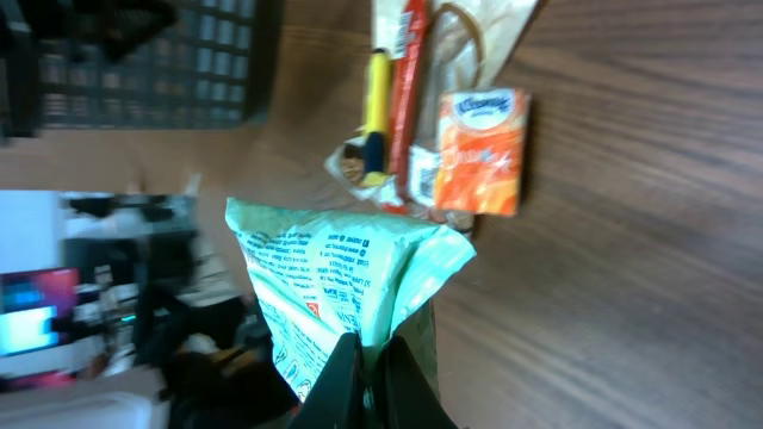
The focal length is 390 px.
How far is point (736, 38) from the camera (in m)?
0.169
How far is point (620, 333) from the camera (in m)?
0.207
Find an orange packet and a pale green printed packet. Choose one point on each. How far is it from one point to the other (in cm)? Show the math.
Orange packet: at (483, 113), depth ≈ 22.8 cm
Pale green printed packet: at (348, 268), depth ≈ 10.1 cm
Difference across the image ≈ 10.1 cm
Depth difference = 22.8 − 10.1 = 12.7 cm
Distance = √(difference across the image² + depth difference²) = √(10.1² + 12.7²) = 16.2 cm
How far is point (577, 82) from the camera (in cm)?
22.1
